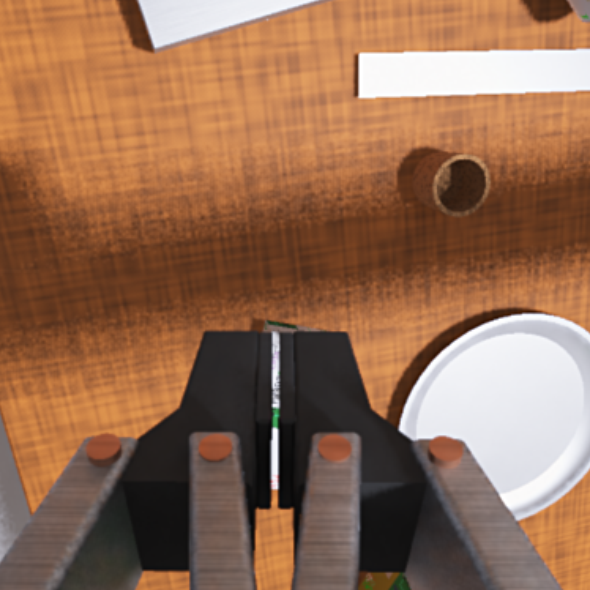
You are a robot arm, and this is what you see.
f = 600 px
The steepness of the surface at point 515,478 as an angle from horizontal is 0 deg.
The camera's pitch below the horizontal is 69 deg.
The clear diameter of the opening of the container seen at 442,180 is 1 in.
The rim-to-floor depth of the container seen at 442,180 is 1 in.
